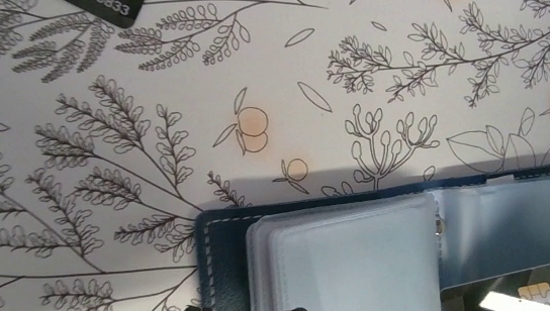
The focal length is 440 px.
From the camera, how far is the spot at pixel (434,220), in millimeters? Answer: Around 142 millimeters
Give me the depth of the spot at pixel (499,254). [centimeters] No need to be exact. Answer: Around 15 centimeters
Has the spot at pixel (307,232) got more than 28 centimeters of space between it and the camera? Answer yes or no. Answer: No
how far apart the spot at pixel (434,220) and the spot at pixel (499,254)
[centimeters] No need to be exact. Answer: Around 3 centimeters
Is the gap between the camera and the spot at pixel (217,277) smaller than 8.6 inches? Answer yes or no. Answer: Yes
